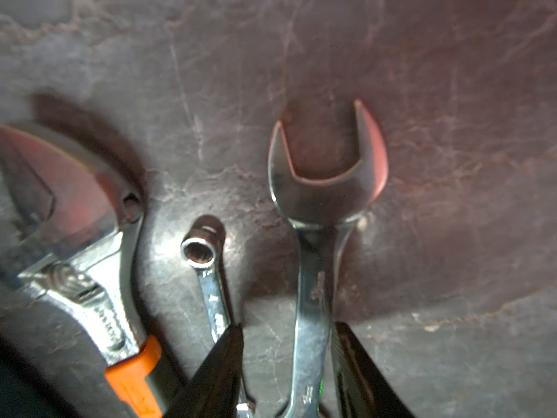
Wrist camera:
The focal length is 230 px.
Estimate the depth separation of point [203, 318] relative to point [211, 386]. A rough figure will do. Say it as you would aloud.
Thirty-eight millimetres.
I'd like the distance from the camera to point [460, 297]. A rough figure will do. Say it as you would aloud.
Ninety-two millimetres.
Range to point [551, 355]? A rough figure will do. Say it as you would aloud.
One hundred three millimetres.
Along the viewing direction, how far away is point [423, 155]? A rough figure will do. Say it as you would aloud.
Seventy millimetres.
